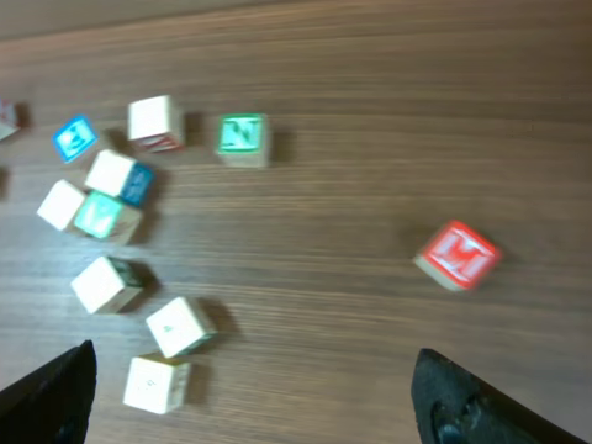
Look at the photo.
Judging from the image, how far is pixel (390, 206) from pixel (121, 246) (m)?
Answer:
0.204 meters
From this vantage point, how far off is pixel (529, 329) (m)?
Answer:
0.259 meters
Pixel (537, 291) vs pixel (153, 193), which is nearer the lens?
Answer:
pixel (537, 291)
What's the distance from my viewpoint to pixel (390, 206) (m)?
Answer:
0.285 meters
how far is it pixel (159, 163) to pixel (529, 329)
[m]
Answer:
0.281 meters
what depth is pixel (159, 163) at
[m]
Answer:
0.313 meters
